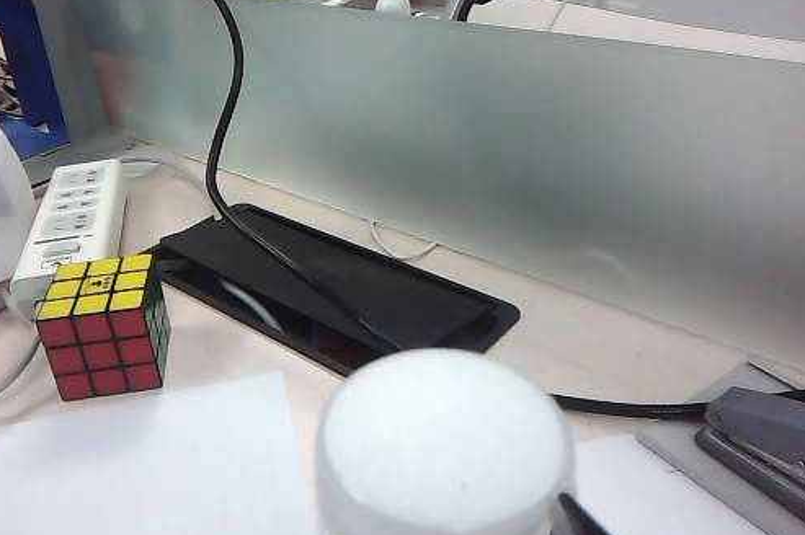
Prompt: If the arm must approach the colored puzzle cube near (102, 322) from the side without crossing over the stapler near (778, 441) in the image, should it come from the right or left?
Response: left

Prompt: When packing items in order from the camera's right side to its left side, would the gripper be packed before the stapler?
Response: no

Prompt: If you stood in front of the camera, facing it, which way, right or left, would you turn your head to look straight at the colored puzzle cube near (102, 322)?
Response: right

